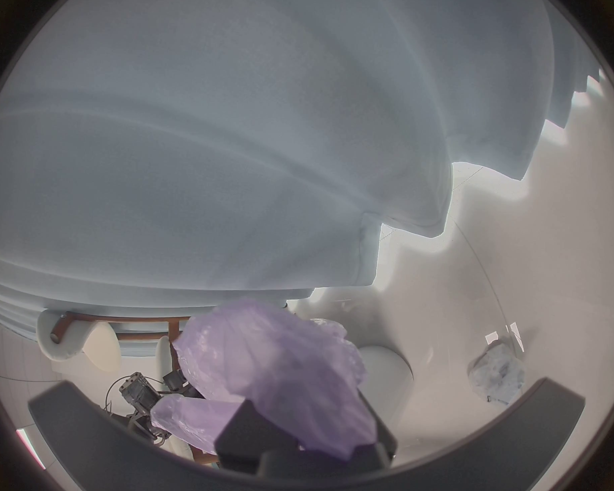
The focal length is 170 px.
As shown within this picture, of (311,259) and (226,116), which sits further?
(311,259)

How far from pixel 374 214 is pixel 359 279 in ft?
0.417

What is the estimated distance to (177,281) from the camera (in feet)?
0.422

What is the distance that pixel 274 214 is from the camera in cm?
19.0

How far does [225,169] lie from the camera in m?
0.147

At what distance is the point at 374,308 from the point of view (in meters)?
0.384

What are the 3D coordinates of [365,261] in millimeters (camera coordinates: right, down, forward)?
(112, 31, 324)

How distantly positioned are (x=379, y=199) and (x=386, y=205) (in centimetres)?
1.9

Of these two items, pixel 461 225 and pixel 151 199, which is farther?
pixel 461 225

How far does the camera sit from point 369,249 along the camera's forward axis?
0.333 m

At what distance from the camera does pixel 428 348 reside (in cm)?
27.8

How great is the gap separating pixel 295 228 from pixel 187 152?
142mm

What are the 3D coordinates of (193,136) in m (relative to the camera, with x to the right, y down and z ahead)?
(-0.096, -0.092, 0.115)

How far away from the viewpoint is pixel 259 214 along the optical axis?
0.587ft

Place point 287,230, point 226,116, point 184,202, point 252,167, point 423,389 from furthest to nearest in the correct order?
point 423,389, point 287,230, point 252,167, point 184,202, point 226,116

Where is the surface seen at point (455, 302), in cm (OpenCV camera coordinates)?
(28.9, 10.9, 26.1)

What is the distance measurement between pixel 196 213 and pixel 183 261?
0.144ft

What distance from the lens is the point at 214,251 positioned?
0.151 metres

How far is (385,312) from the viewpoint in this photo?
36.2 centimetres

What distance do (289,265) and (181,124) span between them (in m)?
0.182

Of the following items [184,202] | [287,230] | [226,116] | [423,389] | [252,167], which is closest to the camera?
[226,116]

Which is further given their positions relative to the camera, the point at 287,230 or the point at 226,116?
the point at 287,230

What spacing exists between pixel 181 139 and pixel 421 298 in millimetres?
447
